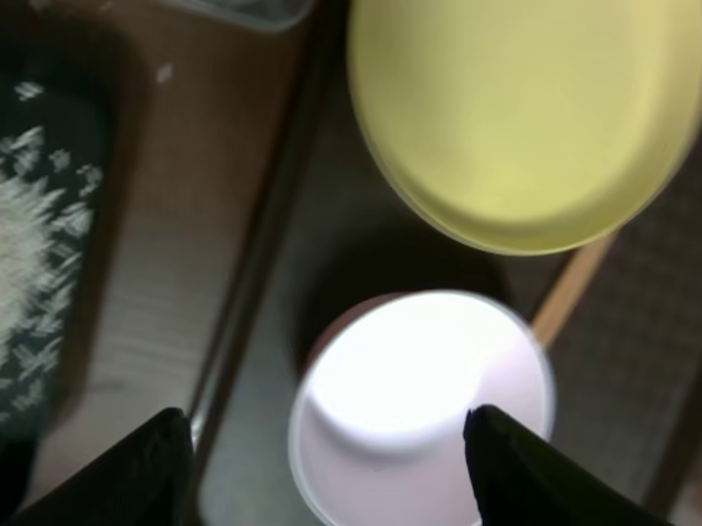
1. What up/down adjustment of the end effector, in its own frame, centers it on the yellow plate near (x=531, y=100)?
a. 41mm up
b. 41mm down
a. 41mm up
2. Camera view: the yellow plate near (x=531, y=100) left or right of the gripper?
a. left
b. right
b. right
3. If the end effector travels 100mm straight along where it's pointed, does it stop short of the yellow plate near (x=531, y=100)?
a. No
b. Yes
b. Yes
